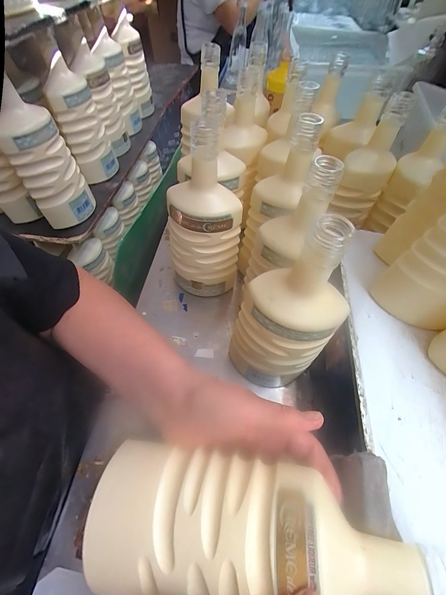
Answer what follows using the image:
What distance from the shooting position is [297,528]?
15.7 cm

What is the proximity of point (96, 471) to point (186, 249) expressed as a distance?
295mm

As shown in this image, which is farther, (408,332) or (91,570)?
(408,332)

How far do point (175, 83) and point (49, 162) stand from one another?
2.631ft

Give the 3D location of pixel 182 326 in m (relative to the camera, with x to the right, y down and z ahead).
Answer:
(-0.065, 0.047, 0.417)

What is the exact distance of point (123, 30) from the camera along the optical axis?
577 mm

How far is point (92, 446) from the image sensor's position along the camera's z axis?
31.7 cm

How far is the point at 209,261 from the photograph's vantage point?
0.381 m

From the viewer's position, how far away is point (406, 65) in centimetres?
65.8

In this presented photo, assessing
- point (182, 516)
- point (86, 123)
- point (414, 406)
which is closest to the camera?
point (182, 516)

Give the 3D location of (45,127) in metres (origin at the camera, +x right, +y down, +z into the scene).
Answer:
(-0.266, -0.254, 0.390)

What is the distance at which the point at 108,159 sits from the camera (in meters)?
0.564

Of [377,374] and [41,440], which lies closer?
[41,440]

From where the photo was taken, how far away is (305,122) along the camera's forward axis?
289mm

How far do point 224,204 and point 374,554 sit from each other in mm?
329

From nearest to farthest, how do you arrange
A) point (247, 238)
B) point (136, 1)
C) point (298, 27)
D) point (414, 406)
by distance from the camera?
point (414, 406), point (247, 238), point (298, 27), point (136, 1)

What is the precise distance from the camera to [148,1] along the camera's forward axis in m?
1.339

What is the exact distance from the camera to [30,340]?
0.245m

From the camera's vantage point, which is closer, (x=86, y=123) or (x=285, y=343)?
(x=285, y=343)

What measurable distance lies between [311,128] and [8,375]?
0.372 meters

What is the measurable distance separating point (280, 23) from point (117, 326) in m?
0.846

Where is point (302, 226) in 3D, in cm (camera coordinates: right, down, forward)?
(8.3, -7.5, 27.2)

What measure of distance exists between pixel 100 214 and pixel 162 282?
22.6cm
